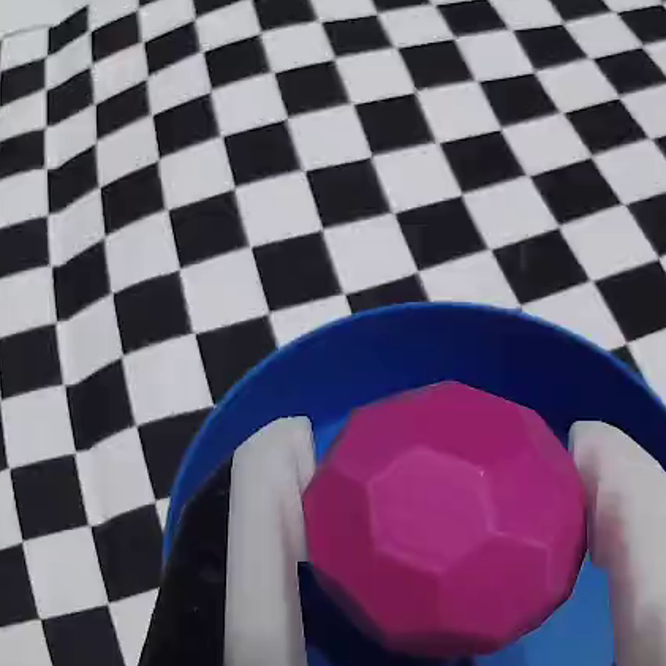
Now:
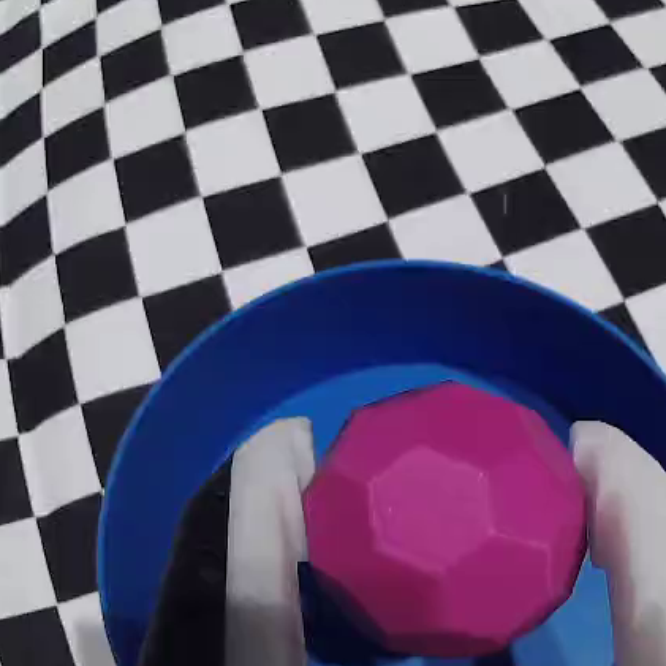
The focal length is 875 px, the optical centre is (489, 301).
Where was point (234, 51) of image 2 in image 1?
[280, 116]
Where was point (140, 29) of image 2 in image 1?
[190, 91]
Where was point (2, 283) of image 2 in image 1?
[60, 317]
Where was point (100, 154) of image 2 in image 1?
[155, 204]
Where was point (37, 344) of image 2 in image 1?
[95, 372]
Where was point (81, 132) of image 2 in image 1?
[136, 183]
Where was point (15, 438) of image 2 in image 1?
[72, 456]
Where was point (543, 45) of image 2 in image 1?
[558, 117]
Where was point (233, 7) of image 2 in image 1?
[278, 75]
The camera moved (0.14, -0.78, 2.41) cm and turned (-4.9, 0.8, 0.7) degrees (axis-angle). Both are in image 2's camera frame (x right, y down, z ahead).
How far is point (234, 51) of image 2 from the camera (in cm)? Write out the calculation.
Same point in image 1: (280, 116)
Lens distortion: too large to triangulate
Depth by eye ~ 21.3 cm
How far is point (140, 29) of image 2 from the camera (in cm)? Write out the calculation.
Same point in image 1: (190, 91)
Lens distortion: too large to triangulate
Depth by eye ~ 21.6 cm
